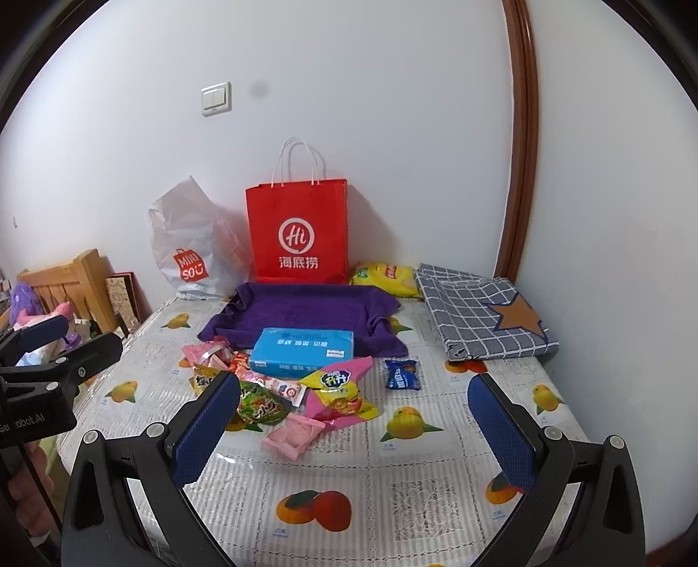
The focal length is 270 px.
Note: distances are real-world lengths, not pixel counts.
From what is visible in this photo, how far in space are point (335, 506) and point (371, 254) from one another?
1.981ft

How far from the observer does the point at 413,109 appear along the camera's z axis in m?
0.521

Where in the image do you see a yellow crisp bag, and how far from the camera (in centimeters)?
(384, 277), 66.0 centimeters

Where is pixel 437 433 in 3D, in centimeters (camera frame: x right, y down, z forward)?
(11.1, 18.3, 31.6)

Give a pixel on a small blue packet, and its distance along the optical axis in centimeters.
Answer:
(402,374), 39.9 centimeters

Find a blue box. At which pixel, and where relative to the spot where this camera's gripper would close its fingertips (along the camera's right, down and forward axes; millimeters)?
(303,351), offset (-76, 44, 257)

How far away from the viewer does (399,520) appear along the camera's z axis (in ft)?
0.703

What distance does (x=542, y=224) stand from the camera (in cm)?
53.1

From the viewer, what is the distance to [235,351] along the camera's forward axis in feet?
1.516

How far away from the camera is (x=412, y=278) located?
0.667 metres

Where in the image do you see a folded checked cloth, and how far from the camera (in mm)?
[480, 319], 535 mm

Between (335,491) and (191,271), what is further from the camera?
(191,271)

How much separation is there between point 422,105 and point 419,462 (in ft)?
2.335

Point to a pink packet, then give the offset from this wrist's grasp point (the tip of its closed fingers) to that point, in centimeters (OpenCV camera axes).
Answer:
(295, 434), offset (-7.4, 13.0, 16.2)

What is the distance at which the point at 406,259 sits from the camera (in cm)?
72.7

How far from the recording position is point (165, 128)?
0.506 metres

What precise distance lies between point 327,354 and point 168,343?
369mm

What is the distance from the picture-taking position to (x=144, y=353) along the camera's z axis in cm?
42.8

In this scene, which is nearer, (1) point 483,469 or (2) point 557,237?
(1) point 483,469

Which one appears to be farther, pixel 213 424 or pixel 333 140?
pixel 333 140

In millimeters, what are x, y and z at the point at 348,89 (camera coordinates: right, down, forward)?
(-15, -490, 497)

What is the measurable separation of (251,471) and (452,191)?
0.718 meters

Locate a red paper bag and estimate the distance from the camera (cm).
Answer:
(299, 231), 58.2 cm
